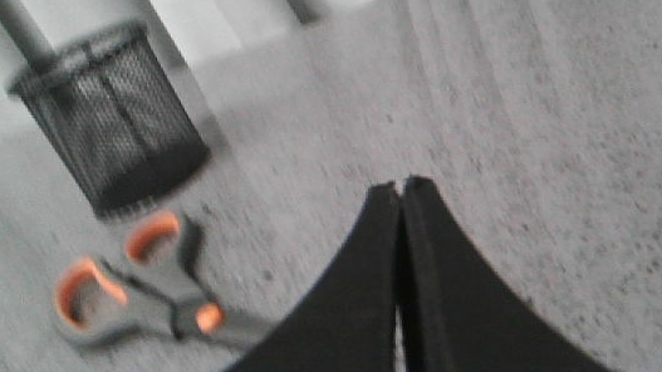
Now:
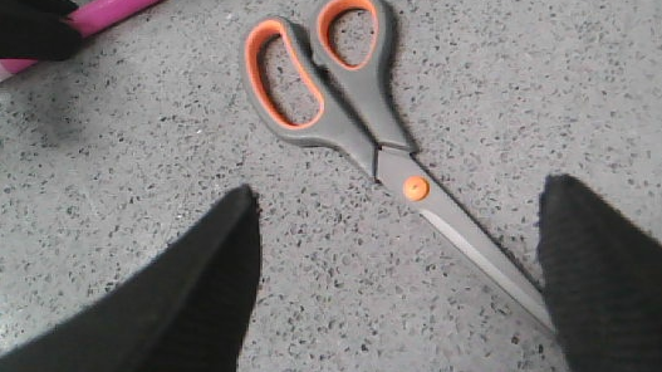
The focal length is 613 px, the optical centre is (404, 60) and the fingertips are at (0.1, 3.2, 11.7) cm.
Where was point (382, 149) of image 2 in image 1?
[181, 310]
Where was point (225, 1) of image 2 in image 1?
[39, 278]
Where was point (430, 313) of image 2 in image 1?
out of view
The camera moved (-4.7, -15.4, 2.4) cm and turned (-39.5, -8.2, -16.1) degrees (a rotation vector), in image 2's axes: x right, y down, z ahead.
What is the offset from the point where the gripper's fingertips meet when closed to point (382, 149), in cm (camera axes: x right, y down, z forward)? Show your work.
Same point in image 1: (181, 310)
Lens distortion: small
Without the rotation = (181, 310) rotated by (39.5, 8.2, 16.1) degrees = (281, -185)
Shift in y = -185 - 149 = -334 px
Pixels from centre = -185 - 60 = -245 px
Depth = (focal length * move down - pixels from centre * move ahead) / shift = (613 * (-15.4) - (-245) * 2.4) / (-334) = (-9440.2 - (-588)) / (-334) = -8852.2 / (-334) = 26.5 cm
Right of the camera = (x - centre x) * depth / focal length = (382 - 404) * 26.5 / 613 = -1.0 cm
Down from the camera = (y - centre y) * depth / focal length = (149 - 60) * 26.5 / 613 = 3.8 cm
Offset = (right, down, depth) - fingertips = (-1.0, 3.8, 26.5) - (0.1, 3.2, 11.7) = (-1.1, 0.6, 14.8) cm
Would closing now pinch that exact spot? no
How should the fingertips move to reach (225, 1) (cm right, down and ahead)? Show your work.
Same point in image 1: (39, 278)
Lens distortion: small
Without the rotation = (39, 278) rotated by (39.5, 8.2, 16.1) degrees = (151, -256)
Shift in y = -256 - 1 = -257 px
Pixels from centre = -256 - 60 = -316 px
Depth = (focal length * move down - pixels from centre * move ahead) / shift = (613 * (-15.4) - (-316) * 2.4) / (-257) = (-9440.2 - (-758.4)) / (-257) = -8681.8 / (-257) = 33.8 cm
Right of the camera = (x - centre x) * depth / focal length = (225 - 404) * 33.8 / 613 = -9.9 cm
Down from the camera = (y - centre y) * depth / focal length = (1 - 60) * 33.8 / 613 = -3.3 cm
Offset = (right, down, depth) - fingertips = (-9.9, -3.3, 33.8) - (0.1, 3.2, 11.7) = (-10.0, -6.5, 22.1) cm
Would closing now pinch that exact spot? no
